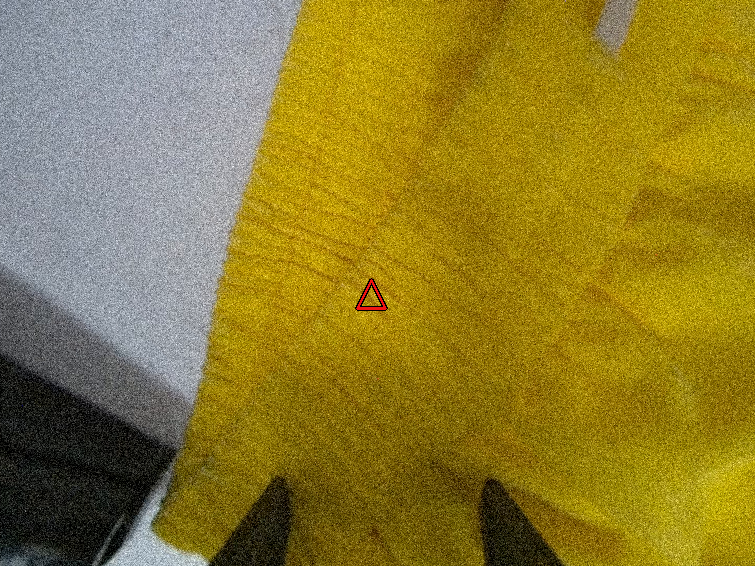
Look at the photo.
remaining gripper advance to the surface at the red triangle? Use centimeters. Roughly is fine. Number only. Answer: 2
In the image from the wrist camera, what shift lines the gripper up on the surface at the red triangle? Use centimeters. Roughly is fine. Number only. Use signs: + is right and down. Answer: (0, -5)
